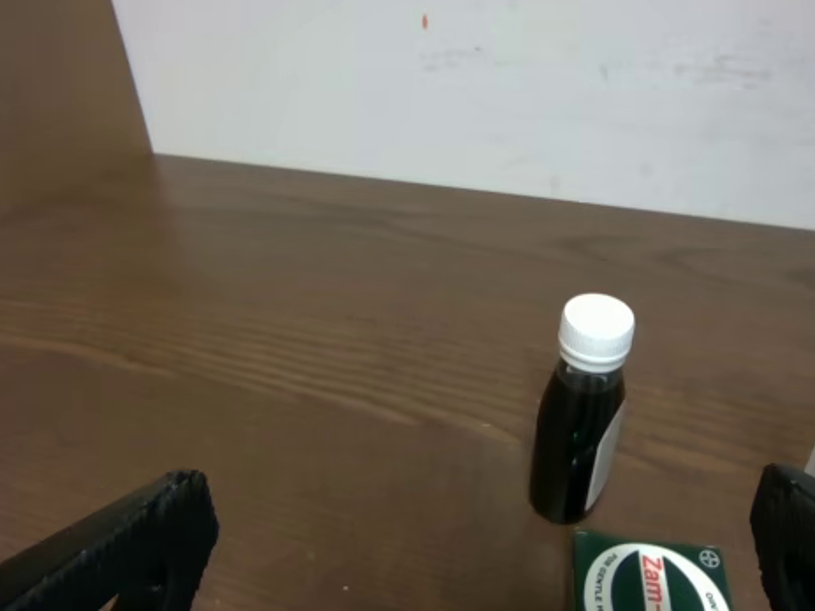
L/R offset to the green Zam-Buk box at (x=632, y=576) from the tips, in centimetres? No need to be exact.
6 to the right
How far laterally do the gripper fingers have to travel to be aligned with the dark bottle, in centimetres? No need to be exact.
5 to the right
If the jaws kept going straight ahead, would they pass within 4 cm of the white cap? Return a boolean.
false
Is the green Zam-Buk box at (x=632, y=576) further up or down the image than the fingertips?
down
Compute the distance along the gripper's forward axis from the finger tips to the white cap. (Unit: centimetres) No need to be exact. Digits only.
13
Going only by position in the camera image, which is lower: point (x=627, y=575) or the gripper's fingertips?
point (x=627, y=575)
